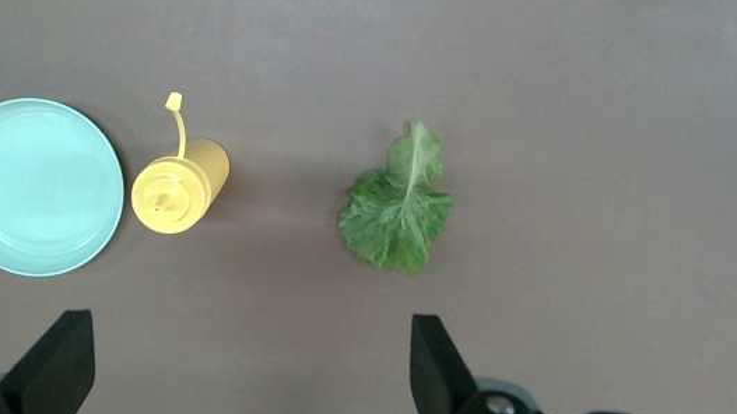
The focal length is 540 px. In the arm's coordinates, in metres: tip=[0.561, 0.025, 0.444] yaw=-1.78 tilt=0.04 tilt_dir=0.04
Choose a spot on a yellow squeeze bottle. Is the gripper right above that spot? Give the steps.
Yellow squeeze bottle: pixel (172, 192)
Going straight down, the gripper lands at: (284, 155)
Gap right in the image ~ -0.087 m
Gap up in the image ~ -0.008 m
Image right, in the arm's axes = (cos(yaw), sin(yaw)) = (cos(-1.78), sin(-1.78)) = (-0.208, -0.978)
Image up, in the arm's axes = (-sin(yaw), cos(yaw)) = (0.978, -0.208)
Move = gap right * image right + gap up * image up = -0.087 * (-0.208, -0.978) + (-0.008) * (0.978, -0.208) = (0.010, 0.087) m
New position = tip + move = (0.561, 0.025) + (0.010, 0.087) = (0.571, 0.112) m
Length of the move = sqrt(0.010**2 + 0.087**2) = 0.088 m
Lined up (within 0.02 m)? 0.088 >= 0.02, so no
